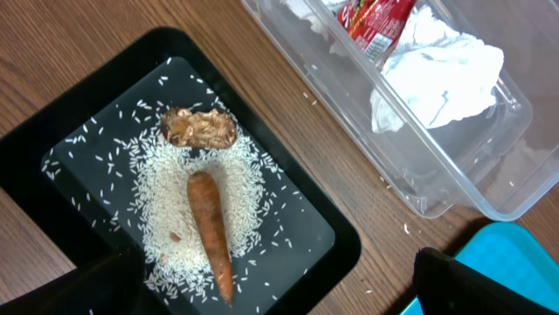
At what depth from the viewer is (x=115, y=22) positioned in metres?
0.273

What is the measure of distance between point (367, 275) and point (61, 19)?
0.391 metres

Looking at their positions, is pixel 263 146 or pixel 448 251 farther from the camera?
pixel 448 251

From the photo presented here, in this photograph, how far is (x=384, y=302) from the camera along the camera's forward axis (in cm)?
29.4

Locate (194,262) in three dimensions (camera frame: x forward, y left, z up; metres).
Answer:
(0.265, 0.081, -0.097)

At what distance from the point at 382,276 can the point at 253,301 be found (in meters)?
0.135

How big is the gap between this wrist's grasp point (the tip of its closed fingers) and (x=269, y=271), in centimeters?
19.6

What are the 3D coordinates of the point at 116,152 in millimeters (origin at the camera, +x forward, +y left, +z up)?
(262, 152, 6)

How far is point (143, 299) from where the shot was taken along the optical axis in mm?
256

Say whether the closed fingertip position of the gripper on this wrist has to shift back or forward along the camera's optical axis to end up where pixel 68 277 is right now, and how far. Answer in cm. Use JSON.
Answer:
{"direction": "back", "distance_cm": 2.8}

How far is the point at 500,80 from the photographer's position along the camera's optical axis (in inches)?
12.65

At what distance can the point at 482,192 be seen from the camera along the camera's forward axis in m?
0.320

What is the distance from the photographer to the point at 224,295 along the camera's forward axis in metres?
0.256

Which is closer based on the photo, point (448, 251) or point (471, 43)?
point (471, 43)

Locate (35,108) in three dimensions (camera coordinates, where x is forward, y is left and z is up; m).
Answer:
(0.258, 0.226, 0.047)

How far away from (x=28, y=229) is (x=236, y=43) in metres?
0.258

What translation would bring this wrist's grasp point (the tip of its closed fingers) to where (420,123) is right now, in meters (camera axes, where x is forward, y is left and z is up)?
(0.098, -0.097, 0.058)

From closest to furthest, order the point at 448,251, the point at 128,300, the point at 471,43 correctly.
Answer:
the point at 128,300 < the point at 471,43 < the point at 448,251

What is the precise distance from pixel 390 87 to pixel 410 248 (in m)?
0.192

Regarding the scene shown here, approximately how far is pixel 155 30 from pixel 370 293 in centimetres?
32.2

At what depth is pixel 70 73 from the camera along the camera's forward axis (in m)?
0.264

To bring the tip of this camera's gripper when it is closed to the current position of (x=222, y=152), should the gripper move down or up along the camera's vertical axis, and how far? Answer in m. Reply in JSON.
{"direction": "up", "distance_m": 0.040}

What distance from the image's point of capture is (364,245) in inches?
11.61

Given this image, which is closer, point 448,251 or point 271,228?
point 271,228

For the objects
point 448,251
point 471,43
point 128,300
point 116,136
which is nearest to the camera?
point 128,300

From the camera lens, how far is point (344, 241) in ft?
0.901

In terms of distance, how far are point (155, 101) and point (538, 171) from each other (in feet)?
1.091
